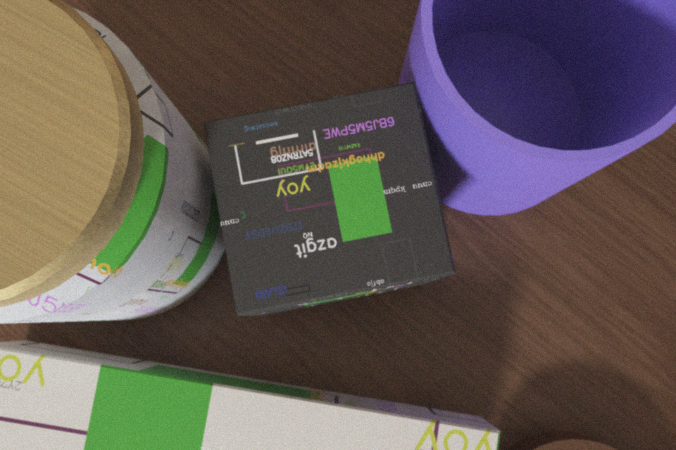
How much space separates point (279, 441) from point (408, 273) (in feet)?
0.267

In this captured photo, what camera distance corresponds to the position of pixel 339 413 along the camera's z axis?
0.819 ft

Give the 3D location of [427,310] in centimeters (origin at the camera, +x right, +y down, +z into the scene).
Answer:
(3.6, 3.4, 29.1)

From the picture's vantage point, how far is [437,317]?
0.291 metres

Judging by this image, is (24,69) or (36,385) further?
(36,385)

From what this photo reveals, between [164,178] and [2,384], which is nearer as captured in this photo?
[164,178]

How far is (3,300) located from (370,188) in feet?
0.341

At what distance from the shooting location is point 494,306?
29.1 centimetres

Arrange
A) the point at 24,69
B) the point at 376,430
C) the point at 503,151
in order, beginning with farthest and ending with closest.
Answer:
the point at 376,430 → the point at 503,151 → the point at 24,69

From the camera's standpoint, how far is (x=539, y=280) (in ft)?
0.960

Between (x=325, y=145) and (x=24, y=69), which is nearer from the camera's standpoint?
(x=24, y=69)

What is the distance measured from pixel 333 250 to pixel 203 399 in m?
0.079

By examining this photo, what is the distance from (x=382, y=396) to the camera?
28.7 cm

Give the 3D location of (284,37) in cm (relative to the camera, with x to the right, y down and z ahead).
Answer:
(-2.2, -7.9, 30.5)

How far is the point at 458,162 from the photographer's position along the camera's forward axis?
0.231m

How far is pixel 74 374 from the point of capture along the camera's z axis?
25.1 centimetres

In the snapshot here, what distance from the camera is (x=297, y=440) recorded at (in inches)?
9.79

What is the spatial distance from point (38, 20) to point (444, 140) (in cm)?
11.9

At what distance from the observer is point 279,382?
0.287m

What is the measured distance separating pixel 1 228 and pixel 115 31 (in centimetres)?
17.2

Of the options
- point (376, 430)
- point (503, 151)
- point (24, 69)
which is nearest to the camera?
point (24, 69)

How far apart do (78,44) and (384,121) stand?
0.300 ft

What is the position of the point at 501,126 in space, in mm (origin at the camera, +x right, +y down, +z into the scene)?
(67, -40, 296)
